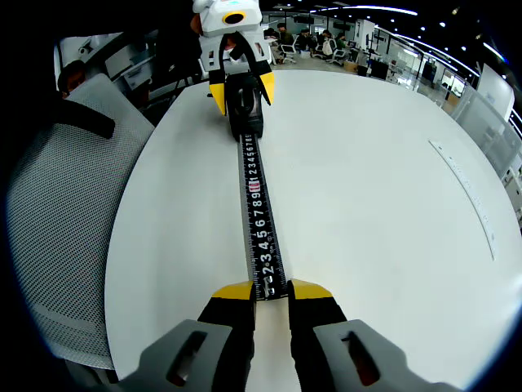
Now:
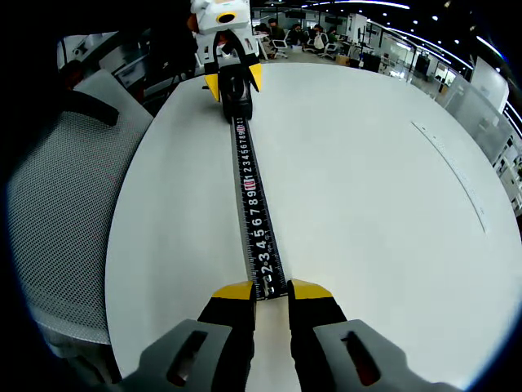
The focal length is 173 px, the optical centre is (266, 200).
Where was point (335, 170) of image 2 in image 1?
[354, 201]
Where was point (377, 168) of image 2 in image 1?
[396, 197]
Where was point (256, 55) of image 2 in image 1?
[268, 62]
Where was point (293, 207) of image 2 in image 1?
[307, 247]
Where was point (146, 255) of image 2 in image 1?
[146, 288]
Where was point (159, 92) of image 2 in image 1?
[164, 96]
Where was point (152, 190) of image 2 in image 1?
[150, 215]
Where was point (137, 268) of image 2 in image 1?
[137, 301]
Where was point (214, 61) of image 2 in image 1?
[220, 68]
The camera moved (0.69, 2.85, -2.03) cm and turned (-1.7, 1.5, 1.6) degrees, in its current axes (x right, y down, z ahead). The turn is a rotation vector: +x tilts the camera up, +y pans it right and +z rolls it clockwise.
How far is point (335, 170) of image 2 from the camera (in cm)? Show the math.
Same point in image 1: (354, 201)
Lens distortion: too large to triangulate
Depth ≈ 18.8 cm
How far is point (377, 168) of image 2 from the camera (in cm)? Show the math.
Same point in image 1: (396, 197)
Lens distortion: too large to triangulate
Depth ≈ 18.8 cm
